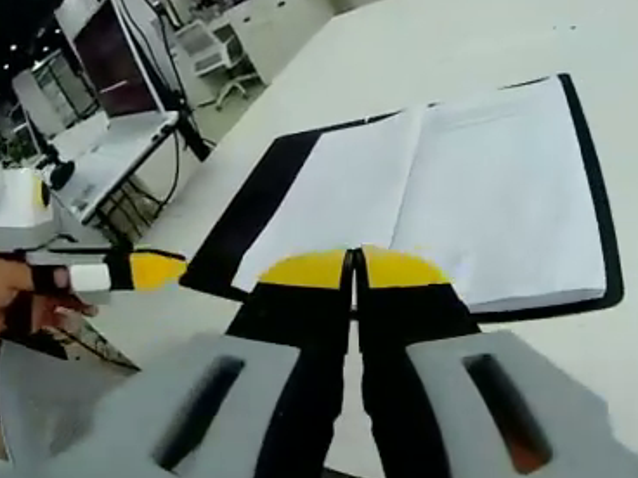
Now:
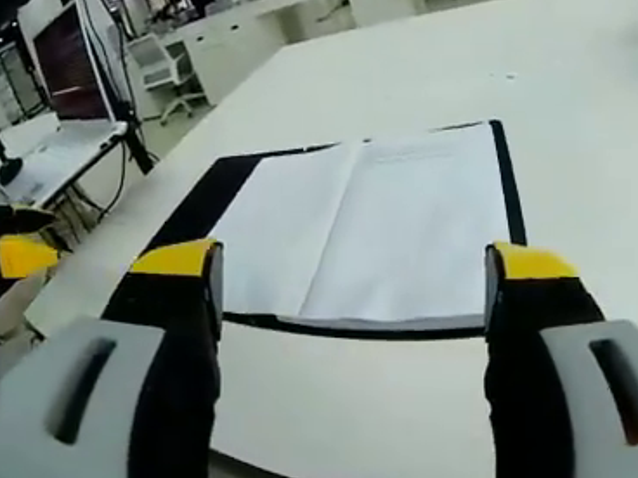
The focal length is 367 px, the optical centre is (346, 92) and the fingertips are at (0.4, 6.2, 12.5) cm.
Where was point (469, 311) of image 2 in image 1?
[561, 287]
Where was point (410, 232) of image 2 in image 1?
[487, 201]
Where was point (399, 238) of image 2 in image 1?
[476, 207]
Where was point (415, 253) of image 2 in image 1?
[494, 224]
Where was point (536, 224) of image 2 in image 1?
[616, 182]
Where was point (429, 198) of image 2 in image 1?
[503, 161]
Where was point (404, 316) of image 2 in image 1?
[485, 297]
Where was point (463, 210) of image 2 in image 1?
[541, 171]
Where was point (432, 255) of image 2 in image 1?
[514, 224]
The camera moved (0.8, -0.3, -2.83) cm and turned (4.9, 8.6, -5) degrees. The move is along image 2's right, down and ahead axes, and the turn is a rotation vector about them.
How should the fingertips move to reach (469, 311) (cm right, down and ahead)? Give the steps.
Same point in image 1: (561, 287)
Lens distortion: too large to triangulate
Depth ≈ 23.5 cm
Right of the camera ≈ 9.5 cm
Down from the camera ≈ 16.9 cm
From the fingertips = (right, down, depth) - fingertips = (9.5, 16.9, 23.5) - (0.4, 6.2, 12.5) = (9.1, 10.7, 11.0) cm
Is that point where the fingertips would close? no
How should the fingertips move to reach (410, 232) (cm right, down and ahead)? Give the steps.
Same point in image 1: (487, 201)
Lens distortion: too large to triangulate
Depth ≈ 34.0 cm
Right of the camera ≈ 6.3 cm
Down from the camera ≈ 13.9 cm
From the fingertips = (right, down, depth) - fingertips = (6.3, 13.9, 34.0) - (0.4, 6.2, 12.5) = (5.9, 7.7, 21.5) cm
Is that point where the fingertips would close? no
